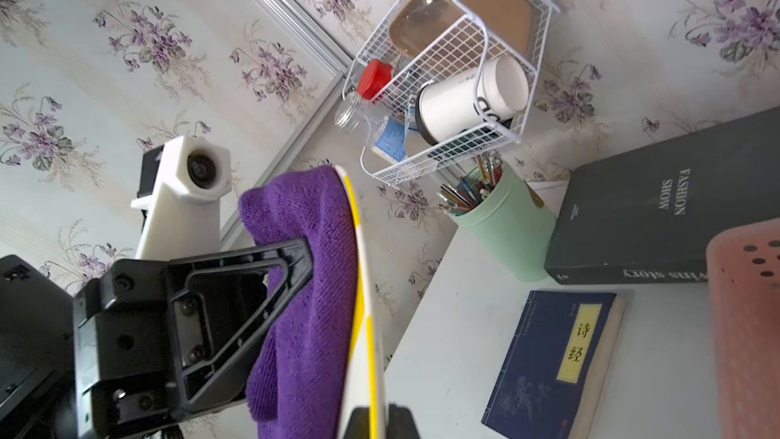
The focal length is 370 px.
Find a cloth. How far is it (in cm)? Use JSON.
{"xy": [295, 386], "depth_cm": 13.4}
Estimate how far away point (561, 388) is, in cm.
41.6
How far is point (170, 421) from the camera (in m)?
0.16
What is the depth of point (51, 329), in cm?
20.0
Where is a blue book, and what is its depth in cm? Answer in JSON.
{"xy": [539, 411], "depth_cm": 42.5}
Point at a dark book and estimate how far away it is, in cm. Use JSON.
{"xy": [649, 201], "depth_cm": 43.6}
